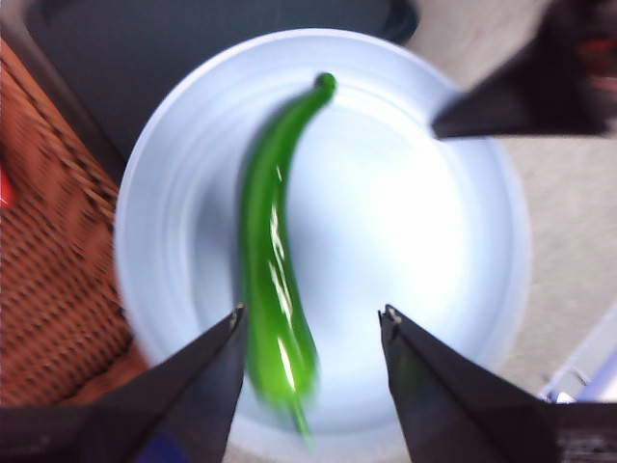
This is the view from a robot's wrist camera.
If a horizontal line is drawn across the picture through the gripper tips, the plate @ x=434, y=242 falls above it.
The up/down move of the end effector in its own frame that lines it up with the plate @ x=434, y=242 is 3.8cm down.
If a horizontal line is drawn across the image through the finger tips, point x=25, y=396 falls below it.
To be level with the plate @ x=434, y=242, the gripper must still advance 16.8cm.
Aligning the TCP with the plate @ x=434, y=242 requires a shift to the right.
